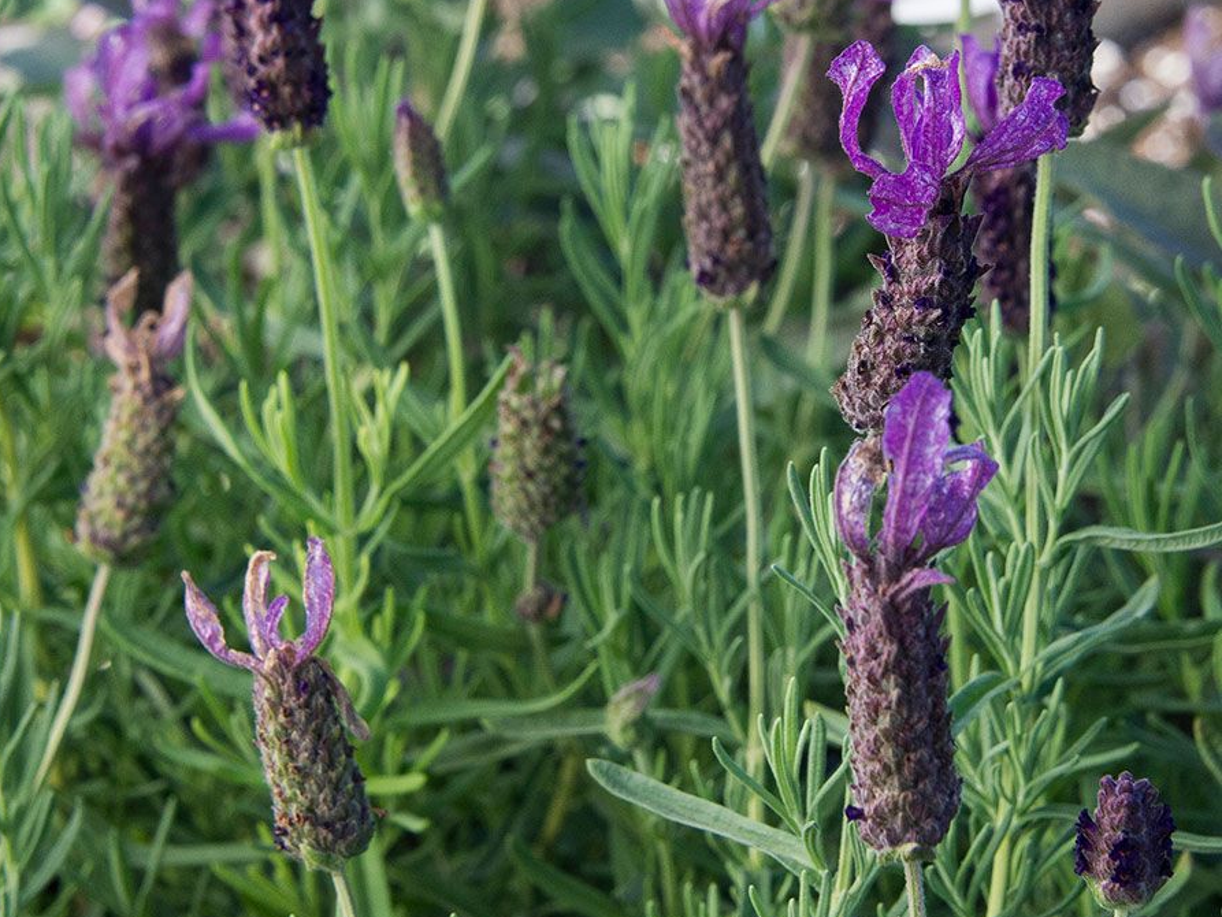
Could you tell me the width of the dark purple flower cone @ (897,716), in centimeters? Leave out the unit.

0.9

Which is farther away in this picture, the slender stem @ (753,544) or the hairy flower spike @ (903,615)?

slender stem

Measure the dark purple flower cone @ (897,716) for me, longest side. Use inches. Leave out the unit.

1.0

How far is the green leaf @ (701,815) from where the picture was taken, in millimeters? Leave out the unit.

319

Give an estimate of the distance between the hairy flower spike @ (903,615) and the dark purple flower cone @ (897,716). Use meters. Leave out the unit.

0.010

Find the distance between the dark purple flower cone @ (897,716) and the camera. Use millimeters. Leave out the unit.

291

